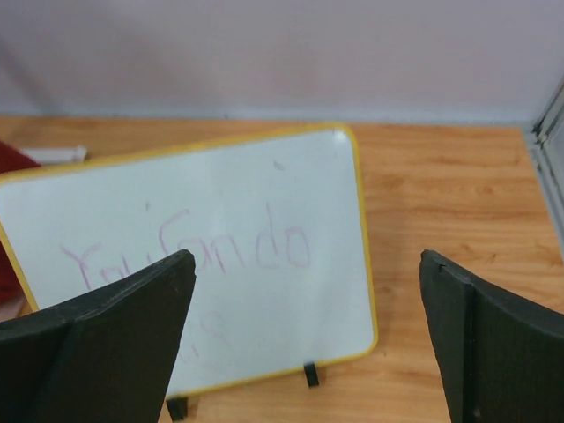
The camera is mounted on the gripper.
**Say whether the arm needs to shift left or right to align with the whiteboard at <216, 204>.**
Left.

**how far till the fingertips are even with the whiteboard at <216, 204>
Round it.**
Around 0.16 meters.

